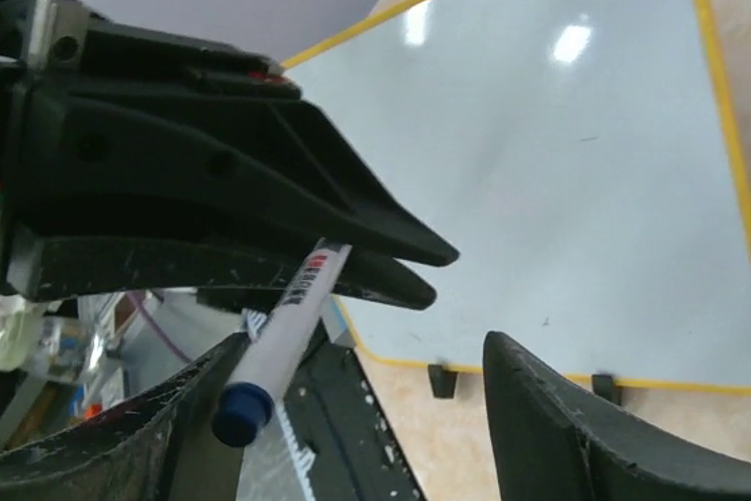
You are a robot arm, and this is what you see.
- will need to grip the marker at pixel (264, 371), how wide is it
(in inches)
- 0.4 inches
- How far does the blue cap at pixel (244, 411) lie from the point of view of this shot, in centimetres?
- 10.9 centimetres
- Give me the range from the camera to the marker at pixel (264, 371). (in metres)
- 0.116 metres
